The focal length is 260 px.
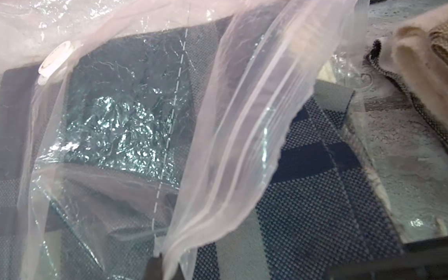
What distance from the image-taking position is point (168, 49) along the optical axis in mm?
234

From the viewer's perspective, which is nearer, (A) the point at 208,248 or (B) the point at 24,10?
(A) the point at 208,248

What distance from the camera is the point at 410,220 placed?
247 millimetres

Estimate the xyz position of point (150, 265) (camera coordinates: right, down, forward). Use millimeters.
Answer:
(-25, 39, 87)

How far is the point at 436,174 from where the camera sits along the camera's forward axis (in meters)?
0.261

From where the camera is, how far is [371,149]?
266 mm

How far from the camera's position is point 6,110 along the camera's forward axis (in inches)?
9.61

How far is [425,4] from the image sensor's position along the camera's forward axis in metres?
0.324

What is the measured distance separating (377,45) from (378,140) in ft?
0.275

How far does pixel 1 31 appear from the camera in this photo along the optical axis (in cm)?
30.0

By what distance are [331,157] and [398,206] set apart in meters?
0.091

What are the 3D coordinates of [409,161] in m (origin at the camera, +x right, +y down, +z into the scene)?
(0.149, 0.015, 0.263)

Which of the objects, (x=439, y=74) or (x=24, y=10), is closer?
(x=439, y=74)

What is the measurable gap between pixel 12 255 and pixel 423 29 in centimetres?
36.7

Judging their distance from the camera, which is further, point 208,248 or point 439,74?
point 439,74

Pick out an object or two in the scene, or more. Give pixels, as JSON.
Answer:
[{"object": "scarf", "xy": [298, 214]}]

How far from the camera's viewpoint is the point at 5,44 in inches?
11.56

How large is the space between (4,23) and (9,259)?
0.303 meters
